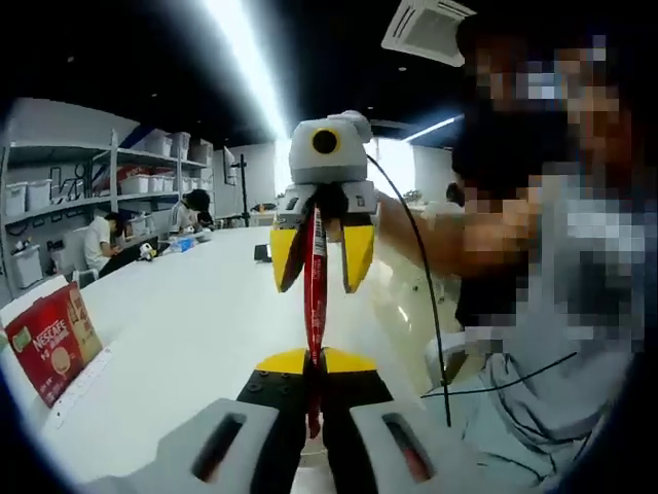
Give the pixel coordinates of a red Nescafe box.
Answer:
(51, 345)

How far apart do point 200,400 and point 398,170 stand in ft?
18.10

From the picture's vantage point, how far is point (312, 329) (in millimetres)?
112

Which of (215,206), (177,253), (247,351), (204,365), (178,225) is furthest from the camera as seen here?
(215,206)

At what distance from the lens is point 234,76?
1.94 m

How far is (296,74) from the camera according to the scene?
2145 millimetres

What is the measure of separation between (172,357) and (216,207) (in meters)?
5.05

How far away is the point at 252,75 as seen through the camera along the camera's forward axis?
1.84 metres

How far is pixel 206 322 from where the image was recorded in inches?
16.97

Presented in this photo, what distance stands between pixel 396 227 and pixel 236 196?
16.407ft

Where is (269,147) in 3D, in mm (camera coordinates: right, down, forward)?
(-1228, -2411, 4654)

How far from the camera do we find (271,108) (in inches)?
119.54

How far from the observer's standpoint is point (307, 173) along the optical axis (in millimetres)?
200

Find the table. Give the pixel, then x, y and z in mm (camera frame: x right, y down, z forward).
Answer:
(185, 309), at (-364, 160, 483)

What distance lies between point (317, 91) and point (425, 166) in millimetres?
3470

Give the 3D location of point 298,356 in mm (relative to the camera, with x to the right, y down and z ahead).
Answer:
(-11, 53, 99)

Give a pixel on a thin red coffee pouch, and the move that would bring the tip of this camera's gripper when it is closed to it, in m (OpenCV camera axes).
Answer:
(314, 298), offset (-0.002, -0.023, -0.005)

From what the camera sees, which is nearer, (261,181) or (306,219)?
(306,219)

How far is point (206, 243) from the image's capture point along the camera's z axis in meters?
1.29

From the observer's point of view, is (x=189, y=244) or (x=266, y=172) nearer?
(x=189, y=244)
